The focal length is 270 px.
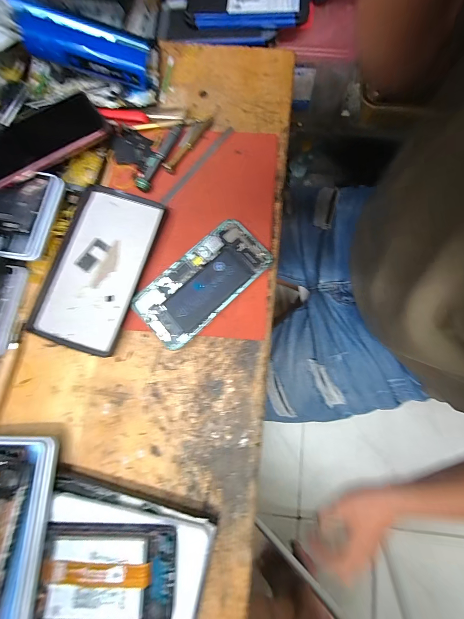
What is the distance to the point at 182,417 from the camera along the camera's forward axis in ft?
0.945

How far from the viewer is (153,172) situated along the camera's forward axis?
1.025 ft

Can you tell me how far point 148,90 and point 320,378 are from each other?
490 mm

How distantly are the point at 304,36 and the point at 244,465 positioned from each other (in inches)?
23.36

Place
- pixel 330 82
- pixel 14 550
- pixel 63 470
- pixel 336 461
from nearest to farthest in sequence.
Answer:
pixel 14 550 < pixel 63 470 < pixel 330 82 < pixel 336 461

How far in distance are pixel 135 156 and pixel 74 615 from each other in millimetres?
443

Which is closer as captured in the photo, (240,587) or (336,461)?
(240,587)

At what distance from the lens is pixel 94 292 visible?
0.305 m

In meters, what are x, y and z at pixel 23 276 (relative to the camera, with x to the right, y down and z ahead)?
(-0.231, -0.039, 0.314)

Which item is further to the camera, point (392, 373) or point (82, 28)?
point (392, 373)

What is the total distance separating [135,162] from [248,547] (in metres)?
0.426

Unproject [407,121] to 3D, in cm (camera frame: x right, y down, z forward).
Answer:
(34.6, -36.8, 46.4)

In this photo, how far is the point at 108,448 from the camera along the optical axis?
0.291 metres

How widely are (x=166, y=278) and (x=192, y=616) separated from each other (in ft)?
1.005

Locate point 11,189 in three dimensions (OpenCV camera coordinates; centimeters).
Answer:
(-23.6, -13.3, 29.7)

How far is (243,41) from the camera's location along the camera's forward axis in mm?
340

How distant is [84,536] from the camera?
10.18 inches

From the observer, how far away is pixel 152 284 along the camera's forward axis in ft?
0.976

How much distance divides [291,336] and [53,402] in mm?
357

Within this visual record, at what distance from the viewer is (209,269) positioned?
0.294m

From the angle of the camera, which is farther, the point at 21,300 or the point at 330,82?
the point at 330,82

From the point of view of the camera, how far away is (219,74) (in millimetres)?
336

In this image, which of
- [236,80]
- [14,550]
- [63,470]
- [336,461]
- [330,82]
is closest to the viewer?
[14,550]
